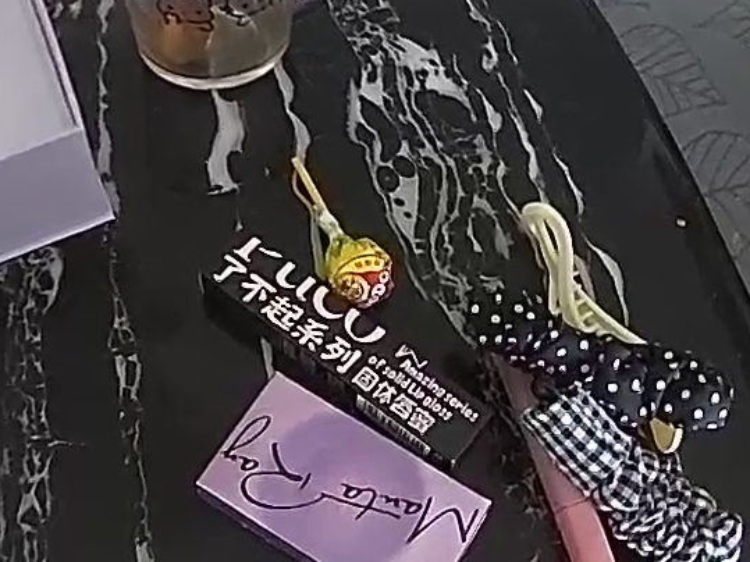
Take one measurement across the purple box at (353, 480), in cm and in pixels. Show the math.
Physical size ≈ 5.1 cm
Edges: (304, 559), (382, 435)
Size in pixels = √((382 − 304)² + (559 − 435)²) = 146 px
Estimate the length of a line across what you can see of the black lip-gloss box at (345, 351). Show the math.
Physical size ≈ 11.5 cm
Edges: (225, 253), (466, 450)
Size in pixels = √((466 − 225)² + (450 − 253)²) = 311 px
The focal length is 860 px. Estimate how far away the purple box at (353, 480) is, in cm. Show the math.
Distance = focal length × physical size ÷ size in pixels = 860 × 5.1 ÷ 146 = 30.0 cm
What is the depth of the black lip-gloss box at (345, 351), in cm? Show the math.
Distance = focal length × physical size ÷ size in pixels = 860 × 11.5 ÷ 311 = 31.8 cm
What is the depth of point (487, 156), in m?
0.367
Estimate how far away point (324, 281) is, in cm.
34.0
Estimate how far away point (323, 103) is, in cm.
37.7
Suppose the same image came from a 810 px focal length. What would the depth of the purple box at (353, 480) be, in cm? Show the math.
Distance = focal length × physical size ÷ size in pixels = 810 × 5.1 ÷ 146 = 28.3 cm
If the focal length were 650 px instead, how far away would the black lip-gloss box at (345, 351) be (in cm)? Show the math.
Distance = focal length × physical size ÷ size in pixels = 650 × 11.5 ÷ 311 = 24.0 cm
